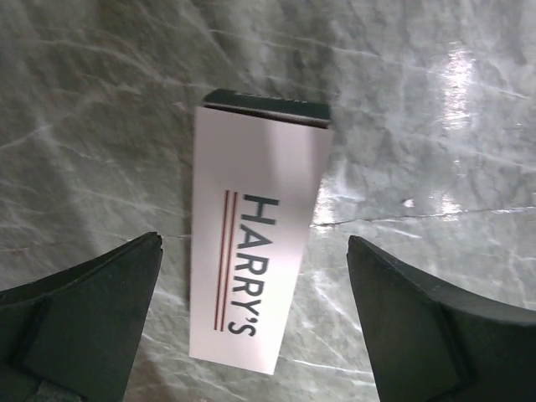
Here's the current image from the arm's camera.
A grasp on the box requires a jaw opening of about 6 cm.
